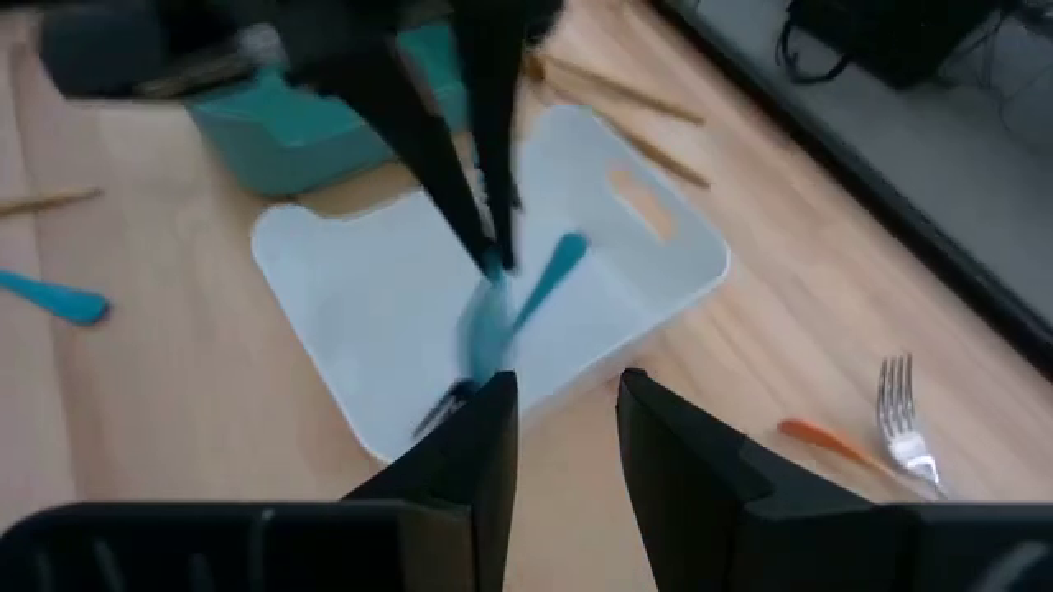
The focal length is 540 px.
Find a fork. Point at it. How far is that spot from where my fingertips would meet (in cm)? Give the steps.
Where the fingertips would meet: pixel (576, 390), depth: about 10.9 cm
Fork: pixel (897, 418), depth: about 31.9 cm
Forward = object depth - fingertip depth = 31.9 - 10.9 = 21.0 cm
Right of the fingertips: about 21.5 cm
Down from the fingertips: about 5.4 cm
Distance = sqrt(forward^2 + right^2 + down^2) = sqrt(21.0^2 + 21.5^2 + 5.4^2) = 30.5 cm
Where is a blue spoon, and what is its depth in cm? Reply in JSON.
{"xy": [78, 305], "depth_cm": 28.0}
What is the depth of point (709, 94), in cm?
47.1
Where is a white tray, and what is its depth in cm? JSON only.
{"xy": [371, 273], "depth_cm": 32.0}
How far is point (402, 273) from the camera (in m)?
0.32
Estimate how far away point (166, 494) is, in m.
0.24
